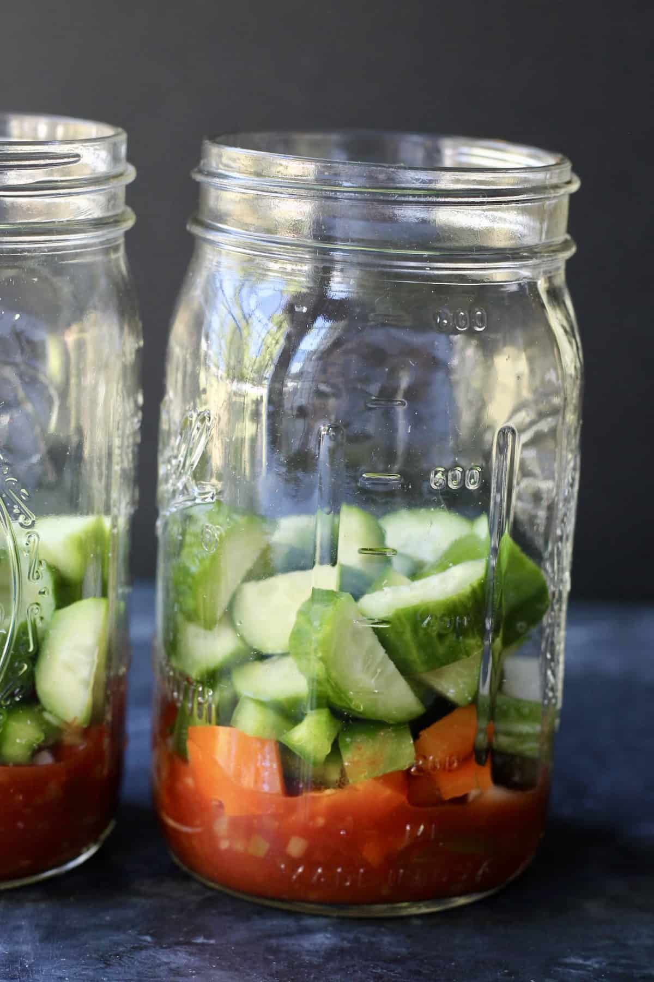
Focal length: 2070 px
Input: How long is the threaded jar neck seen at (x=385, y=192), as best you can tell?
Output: Approximately 8.3 cm.
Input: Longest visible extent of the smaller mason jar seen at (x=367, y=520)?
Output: Approximately 17.9 cm.
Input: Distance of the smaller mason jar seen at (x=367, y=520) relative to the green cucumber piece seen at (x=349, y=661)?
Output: Approximately 3.2 cm.
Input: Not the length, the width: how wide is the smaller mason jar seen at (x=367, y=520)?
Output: Approximately 9.4 cm.
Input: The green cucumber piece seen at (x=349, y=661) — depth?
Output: Approximately 47.1 cm.
